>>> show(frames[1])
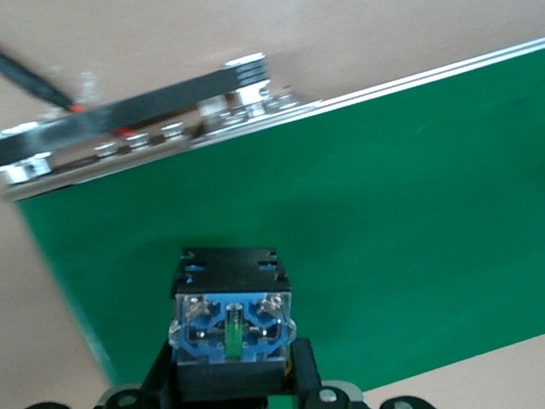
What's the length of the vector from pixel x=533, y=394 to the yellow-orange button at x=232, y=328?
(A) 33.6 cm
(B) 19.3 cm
A
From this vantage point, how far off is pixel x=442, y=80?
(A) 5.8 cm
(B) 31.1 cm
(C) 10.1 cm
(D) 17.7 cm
D
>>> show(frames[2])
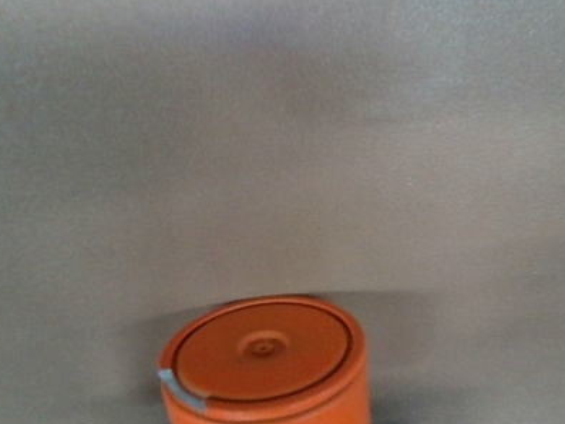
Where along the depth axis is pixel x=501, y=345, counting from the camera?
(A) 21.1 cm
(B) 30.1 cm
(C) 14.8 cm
C
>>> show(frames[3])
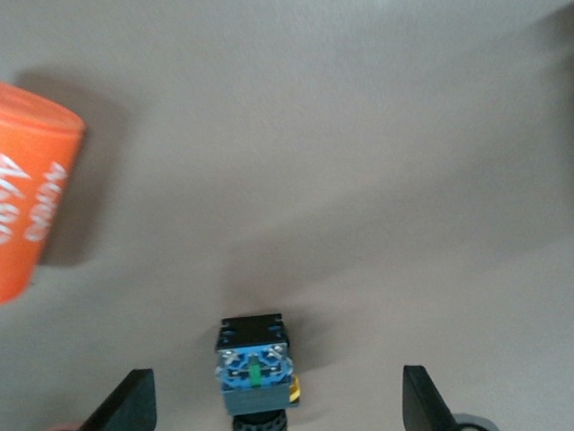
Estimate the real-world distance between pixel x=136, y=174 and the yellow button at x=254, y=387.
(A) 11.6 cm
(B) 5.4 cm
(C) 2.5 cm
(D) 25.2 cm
A
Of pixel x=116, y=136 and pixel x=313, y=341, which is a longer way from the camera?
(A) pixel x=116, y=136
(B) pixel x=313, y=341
B
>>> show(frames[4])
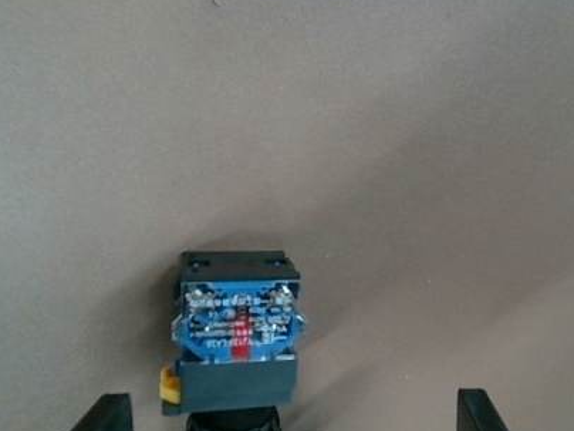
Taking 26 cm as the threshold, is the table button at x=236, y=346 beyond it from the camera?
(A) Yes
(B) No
B
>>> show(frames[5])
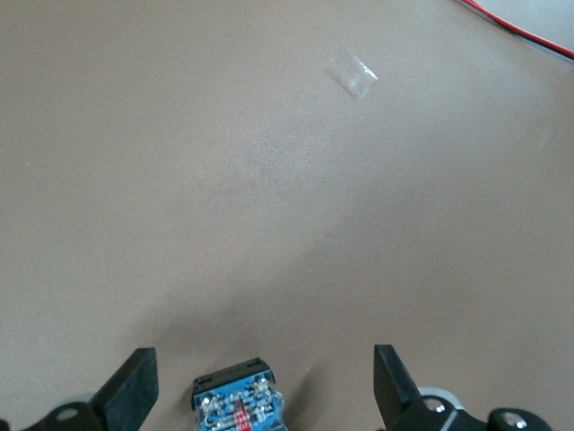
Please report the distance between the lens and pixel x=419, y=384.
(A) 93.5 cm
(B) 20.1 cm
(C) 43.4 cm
B
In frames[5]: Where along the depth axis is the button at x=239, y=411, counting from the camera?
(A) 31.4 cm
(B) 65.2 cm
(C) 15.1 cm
C
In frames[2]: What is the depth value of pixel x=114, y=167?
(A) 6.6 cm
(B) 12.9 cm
B
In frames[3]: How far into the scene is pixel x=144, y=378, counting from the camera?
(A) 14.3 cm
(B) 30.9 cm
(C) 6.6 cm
A
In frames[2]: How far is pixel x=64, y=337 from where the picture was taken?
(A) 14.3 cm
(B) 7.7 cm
A
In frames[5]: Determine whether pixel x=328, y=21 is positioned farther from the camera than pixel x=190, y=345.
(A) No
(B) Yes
B
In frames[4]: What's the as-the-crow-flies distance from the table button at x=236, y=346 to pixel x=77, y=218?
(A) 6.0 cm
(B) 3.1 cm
A
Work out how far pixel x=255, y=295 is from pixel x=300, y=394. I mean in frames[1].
3.0 cm.
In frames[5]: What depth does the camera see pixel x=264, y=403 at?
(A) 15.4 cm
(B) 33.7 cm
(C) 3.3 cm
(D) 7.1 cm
A
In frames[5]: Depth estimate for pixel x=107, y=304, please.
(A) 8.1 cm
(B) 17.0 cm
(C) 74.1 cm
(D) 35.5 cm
B
